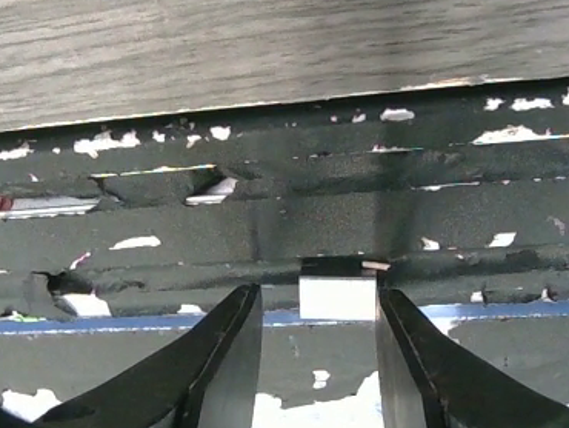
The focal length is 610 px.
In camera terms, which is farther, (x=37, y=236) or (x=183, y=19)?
(x=37, y=236)

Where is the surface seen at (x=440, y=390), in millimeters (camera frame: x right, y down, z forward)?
(22, 25, 83)

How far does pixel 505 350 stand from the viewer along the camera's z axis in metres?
0.157

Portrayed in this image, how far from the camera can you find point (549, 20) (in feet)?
0.331

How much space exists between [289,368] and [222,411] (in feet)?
0.266

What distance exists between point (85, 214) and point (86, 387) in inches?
2.97

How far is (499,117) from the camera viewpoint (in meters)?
0.115

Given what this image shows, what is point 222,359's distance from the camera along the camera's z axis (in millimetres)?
99

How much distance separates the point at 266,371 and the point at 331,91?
0.095 m

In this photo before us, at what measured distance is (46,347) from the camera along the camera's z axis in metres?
0.187

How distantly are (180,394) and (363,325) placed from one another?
3.30 inches

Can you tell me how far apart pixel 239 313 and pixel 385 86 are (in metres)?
0.054

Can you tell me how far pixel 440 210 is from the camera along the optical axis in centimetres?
13.2

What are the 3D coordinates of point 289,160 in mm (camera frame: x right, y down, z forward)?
(1, -11, 129)

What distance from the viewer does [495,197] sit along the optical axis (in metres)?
0.128

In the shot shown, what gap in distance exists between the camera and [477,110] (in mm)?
115

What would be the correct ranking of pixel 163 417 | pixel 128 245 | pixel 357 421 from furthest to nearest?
pixel 357 421, pixel 128 245, pixel 163 417

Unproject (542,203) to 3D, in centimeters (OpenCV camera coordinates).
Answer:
(5.6, -0.2, 12.7)

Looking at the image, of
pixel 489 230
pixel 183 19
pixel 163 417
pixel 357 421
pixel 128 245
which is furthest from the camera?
pixel 357 421

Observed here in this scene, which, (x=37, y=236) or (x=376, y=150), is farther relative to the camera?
(x=37, y=236)

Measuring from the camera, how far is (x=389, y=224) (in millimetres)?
137
